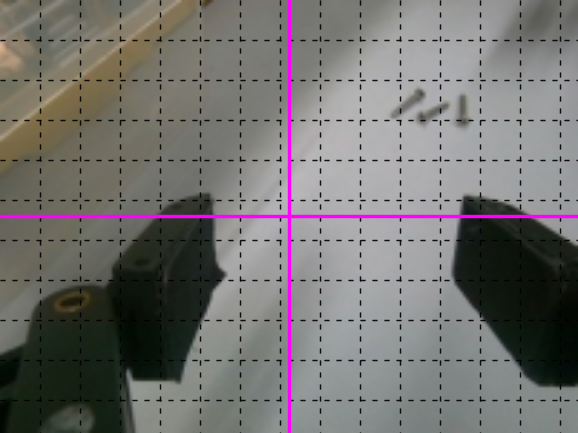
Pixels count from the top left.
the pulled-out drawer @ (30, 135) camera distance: 17.7 cm
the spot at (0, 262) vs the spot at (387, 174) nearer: The spot at (0, 262)
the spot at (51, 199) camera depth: 17.7 cm
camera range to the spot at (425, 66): 23.9 cm
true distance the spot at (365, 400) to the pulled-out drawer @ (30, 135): 18.3 cm
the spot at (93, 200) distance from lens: 17.9 cm
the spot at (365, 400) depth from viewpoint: 15.0 cm
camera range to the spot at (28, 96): 17.2 cm
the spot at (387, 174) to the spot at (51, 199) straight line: 15.9 cm
